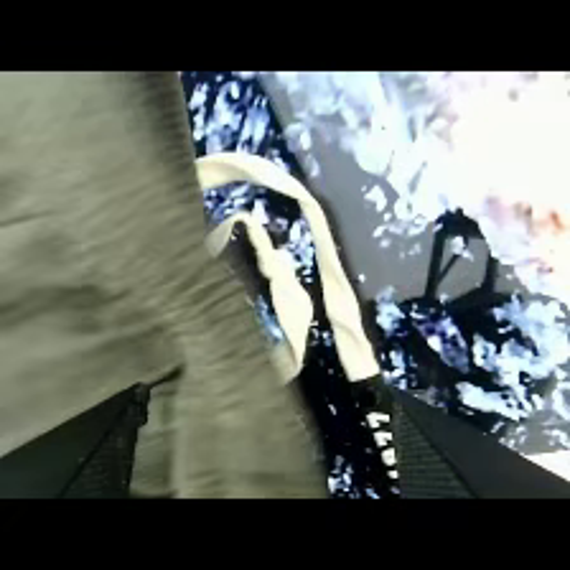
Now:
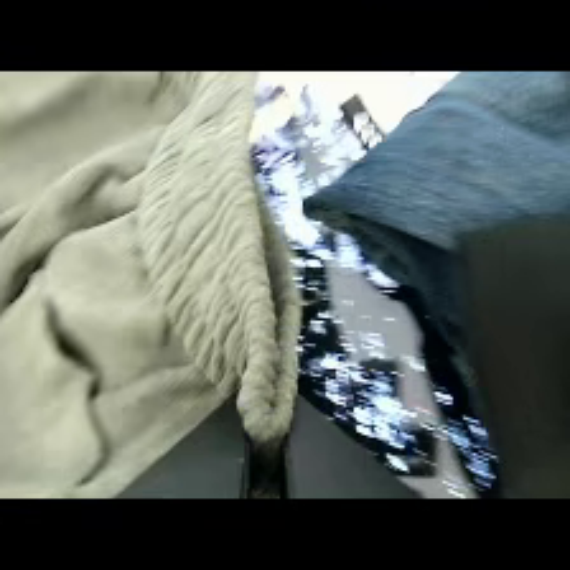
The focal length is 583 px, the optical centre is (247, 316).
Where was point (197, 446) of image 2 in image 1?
on the gripper
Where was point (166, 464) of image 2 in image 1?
on the gripper
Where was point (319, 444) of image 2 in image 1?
on the gripper
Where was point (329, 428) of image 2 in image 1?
on the gripper
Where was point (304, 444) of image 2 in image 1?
on the gripper
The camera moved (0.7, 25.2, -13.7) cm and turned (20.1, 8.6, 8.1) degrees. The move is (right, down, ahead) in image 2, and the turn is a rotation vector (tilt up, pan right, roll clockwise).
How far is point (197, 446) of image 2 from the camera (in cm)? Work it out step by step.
Match in image 1: it moves with the camera, so can't triangulate
Estimated depth ~ 14.3 cm
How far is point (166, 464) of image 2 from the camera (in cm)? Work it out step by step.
Match in image 1: it moves with the camera, so can't triangulate
Estimated depth ~ 13.4 cm
